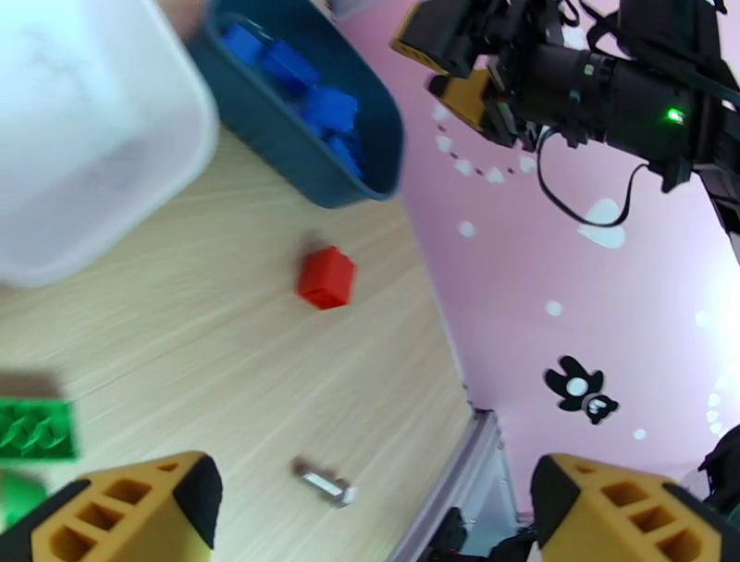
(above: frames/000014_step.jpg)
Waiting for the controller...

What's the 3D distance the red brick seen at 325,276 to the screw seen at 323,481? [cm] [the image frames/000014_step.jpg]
16 centimeters.
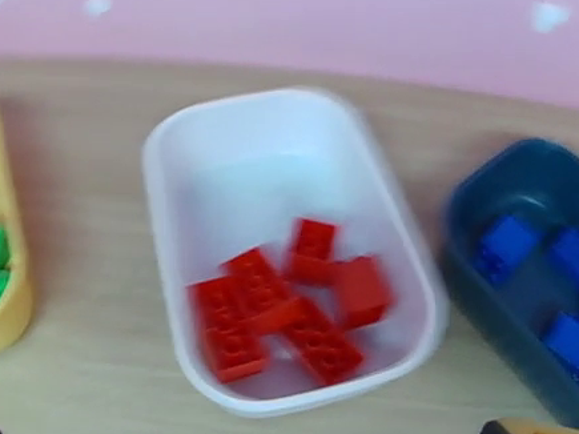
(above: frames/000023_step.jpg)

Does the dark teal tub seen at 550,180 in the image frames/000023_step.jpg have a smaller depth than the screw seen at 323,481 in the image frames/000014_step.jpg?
Nope.
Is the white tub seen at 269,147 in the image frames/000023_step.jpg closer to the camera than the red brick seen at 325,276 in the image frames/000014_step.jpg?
Nope.
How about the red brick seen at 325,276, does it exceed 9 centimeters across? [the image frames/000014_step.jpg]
Nope.
